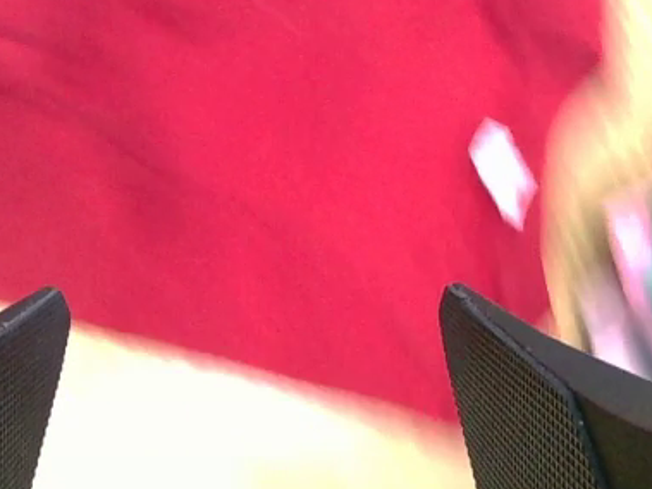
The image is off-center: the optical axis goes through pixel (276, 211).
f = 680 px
Tell me the coordinates of the small white neck label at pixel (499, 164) in the camera's frame of reference, where the axes are x right, y down, z forward, in cm. Answer: (11.5, -2.4, 34.6)
